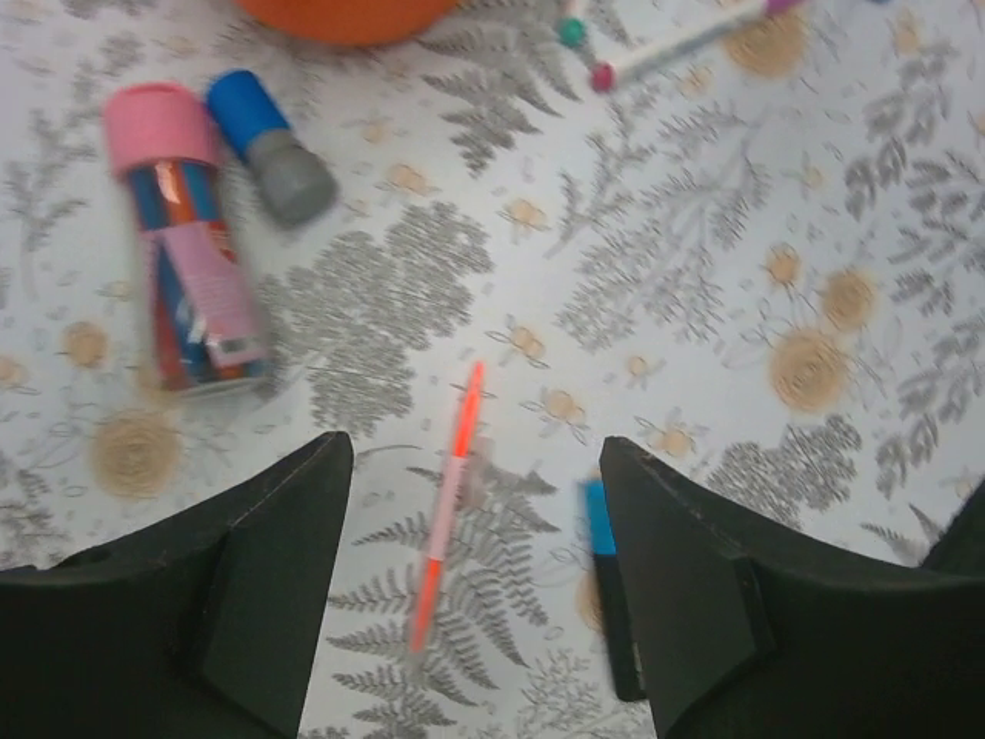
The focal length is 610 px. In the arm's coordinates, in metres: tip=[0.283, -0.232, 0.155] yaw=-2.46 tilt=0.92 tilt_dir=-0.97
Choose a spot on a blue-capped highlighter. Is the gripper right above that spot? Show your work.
Blue-capped highlighter: at (624, 661)
Spot straight below the gripper: (449, 425)
Offset right in the picture: about 0.080 m
Offset up in the picture: about -0.110 m
Picture right, in the arm's axes = (cos(yaw), sin(yaw)) = (cos(-2.46), sin(-2.46)) = (-0.777, -0.630)
Picture up, in the arm's axes = (-sin(yaw), cos(yaw)) = (0.630, -0.777)
Move = offset right * picture right + offset up * picture up = 0.080 * (-0.777, -0.630) + (-0.110) * (0.630, -0.777) = (-0.131, 0.035) m
Goal = tip + move = (0.283, -0.232) + (-0.131, 0.035) = (0.152, -0.197) m
Length of the move = sqrt((-0.131)^2 + 0.035^2) = 0.136 m
Lined up (within 0.02 m)? 0.136 >= 0.02, so no
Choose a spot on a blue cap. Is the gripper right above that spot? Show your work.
Blue cap: at (243, 111)
Spot straight below the gripper: (449, 425)
Offset right in the picture: about -0.089 m
Offset up in the picture: about 0.134 m
Picture right, in the arm's axes = (cos(yaw), sin(yaw)) = (cos(-2.46), sin(-2.46)) = (-0.777, -0.630)
Picture up, in the arm's axes = (-sin(yaw), cos(yaw)) = (0.630, -0.777)
Move = offset right * picture right + offset up * picture up = -0.089 * (-0.777, -0.630) + 0.134 * (0.630, -0.777) = (0.154, -0.048) m
Goal = tip + move = (0.283, -0.232) + (0.154, -0.048) = (0.437, -0.280) m
Length of the move = sqrt(0.154^2 + (-0.048)^2) = 0.161 m
Lined up (within 0.02 m)? 0.161 >= 0.02, so no
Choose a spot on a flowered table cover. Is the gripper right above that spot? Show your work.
Flowered table cover: at (716, 262)
Spot straight below the gripper: (449, 425)
Offset right in the picture: about 0.132 m
Offset up in the picture: about 0.080 m
Picture right, in the arm's axes = (cos(yaw), sin(yaw)) = (cos(-2.46), sin(-2.46)) = (-0.777, -0.630)
Picture up, in the arm's axes = (-sin(yaw), cos(yaw)) = (0.630, -0.777)
Move = offset right * picture right + offset up * picture up = 0.132 * (-0.777, -0.630) + 0.080 * (0.630, -0.777) = (-0.052, -0.145) m
Goal = tip + move = (0.283, -0.232) + (-0.052, -0.145) = (0.231, -0.377) m
Length of the move = sqrt((-0.052)^2 + (-0.145)^2) = 0.154 m
Lined up (within 0.02 m)? 0.154 >= 0.02, so no
